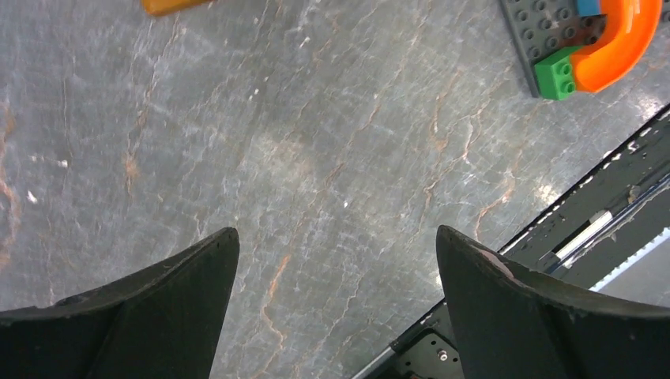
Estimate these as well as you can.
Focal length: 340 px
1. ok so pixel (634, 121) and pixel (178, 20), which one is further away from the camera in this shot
My answer is pixel (634, 121).
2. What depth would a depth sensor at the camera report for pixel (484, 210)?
About 349 millimeters.
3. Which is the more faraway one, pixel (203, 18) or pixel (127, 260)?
Pixel (127, 260) is farther.
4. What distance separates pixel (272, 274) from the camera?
Estimated at 355 millimeters.
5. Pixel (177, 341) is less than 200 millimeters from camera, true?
Yes.
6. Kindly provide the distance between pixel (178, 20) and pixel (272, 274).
roughly 246 millimeters
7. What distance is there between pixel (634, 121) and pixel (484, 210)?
Around 164 millimeters, point to point.
